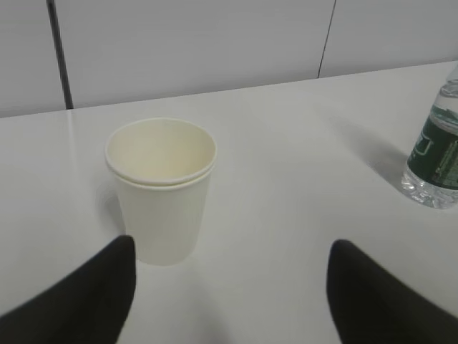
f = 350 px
After going 10 cm forward, am I still short of the cup @ (163, 189)?

no

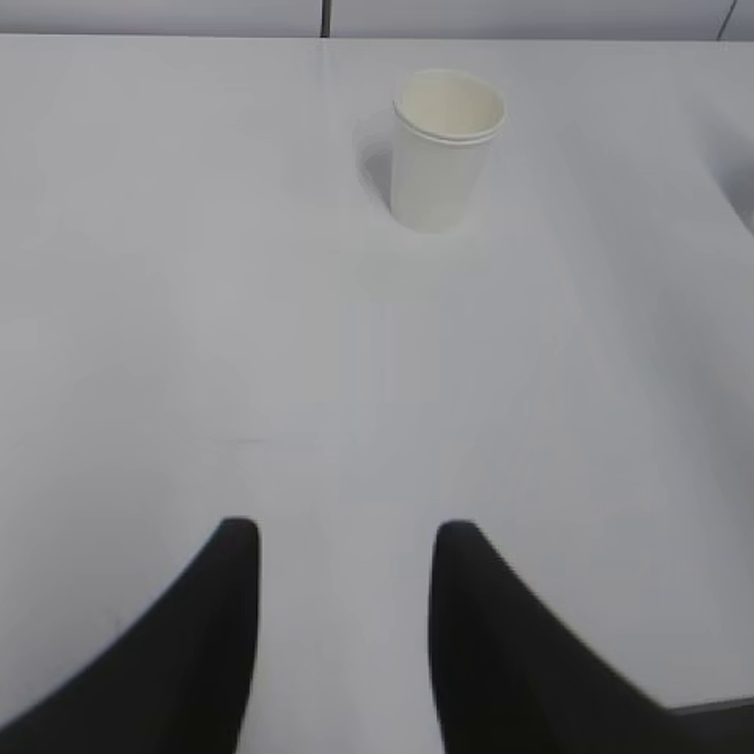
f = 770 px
After going 50 cm forward, am I still short of the cup @ (445, 150)?

no

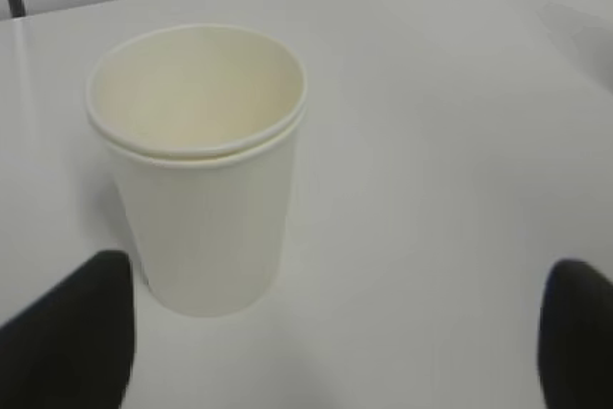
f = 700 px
After going 3 cm forward, am I still short of the paper cup @ (200, 165)?

yes

